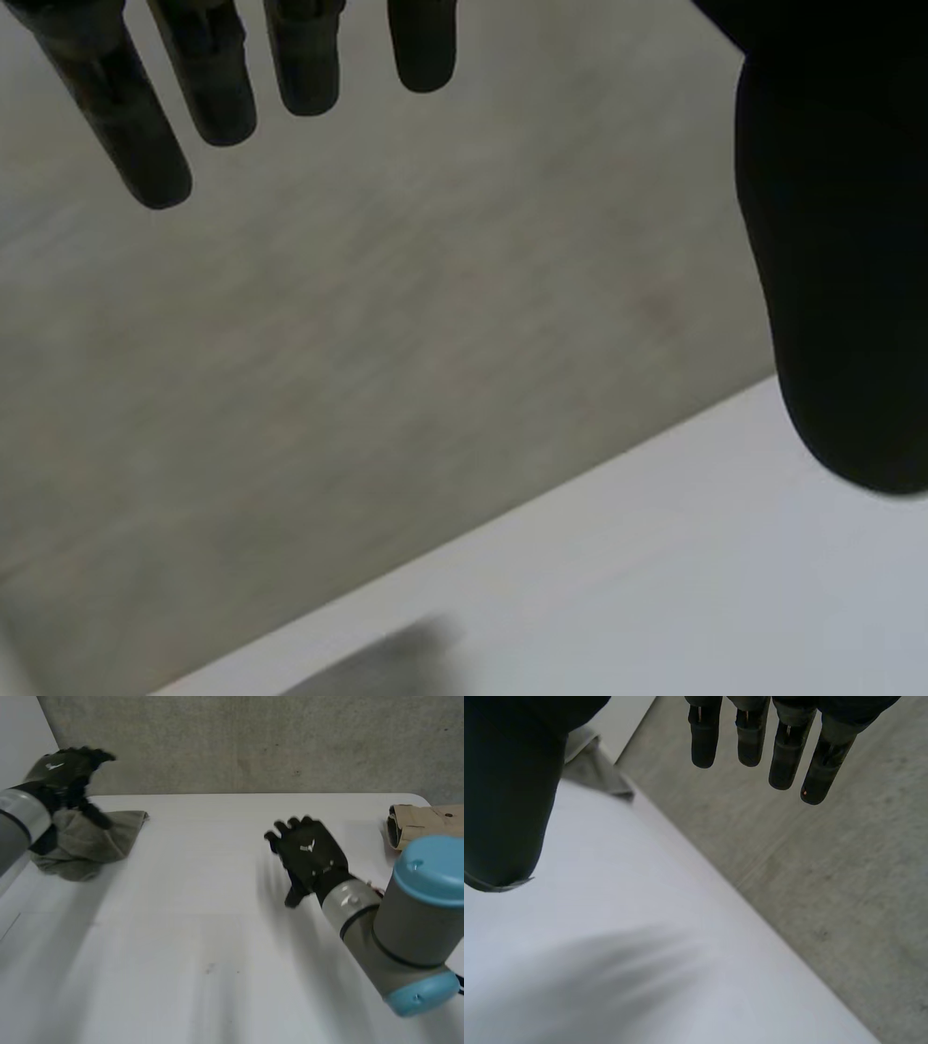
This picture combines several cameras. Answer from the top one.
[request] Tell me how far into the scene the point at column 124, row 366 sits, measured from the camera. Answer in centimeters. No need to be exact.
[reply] 55 centimeters
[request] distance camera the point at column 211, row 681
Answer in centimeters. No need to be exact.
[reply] 55 centimeters
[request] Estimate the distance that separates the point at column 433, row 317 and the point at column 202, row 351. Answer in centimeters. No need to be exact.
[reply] 19 centimeters
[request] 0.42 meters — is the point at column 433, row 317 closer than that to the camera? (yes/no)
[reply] no
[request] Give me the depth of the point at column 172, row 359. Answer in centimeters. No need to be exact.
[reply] 56 centimeters
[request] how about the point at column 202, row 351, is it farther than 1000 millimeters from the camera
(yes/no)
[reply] no
